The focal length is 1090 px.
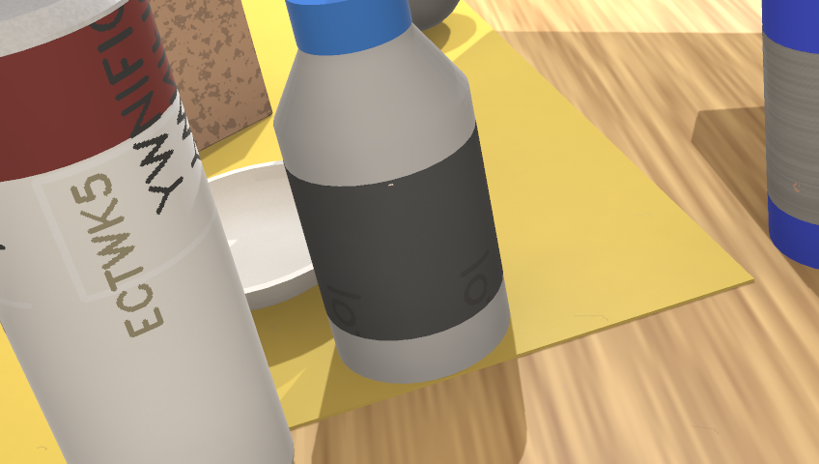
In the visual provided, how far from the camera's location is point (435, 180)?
273mm

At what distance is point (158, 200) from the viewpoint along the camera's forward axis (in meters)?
0.221

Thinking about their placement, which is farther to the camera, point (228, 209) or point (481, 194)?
point (228, 209)

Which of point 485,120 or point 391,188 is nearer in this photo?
point 391,188

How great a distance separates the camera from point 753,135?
0.384 meters

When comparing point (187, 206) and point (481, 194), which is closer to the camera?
point (187, 206)

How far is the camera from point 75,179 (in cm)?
20.9

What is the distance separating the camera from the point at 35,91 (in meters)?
0.199

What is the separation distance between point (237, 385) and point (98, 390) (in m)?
0.032

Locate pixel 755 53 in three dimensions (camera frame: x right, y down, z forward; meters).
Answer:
(0.140, -0.072, 0.441)

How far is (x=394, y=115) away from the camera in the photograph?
0.866ft

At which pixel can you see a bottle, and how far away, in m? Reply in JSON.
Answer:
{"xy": [390, 191], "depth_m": 0.270}

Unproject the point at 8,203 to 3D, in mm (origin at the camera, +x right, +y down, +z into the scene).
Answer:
(-77, -5, 209)

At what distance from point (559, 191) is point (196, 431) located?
0.572ft

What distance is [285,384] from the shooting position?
1.023 feet

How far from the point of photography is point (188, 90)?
0.450 meters

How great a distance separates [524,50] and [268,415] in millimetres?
273
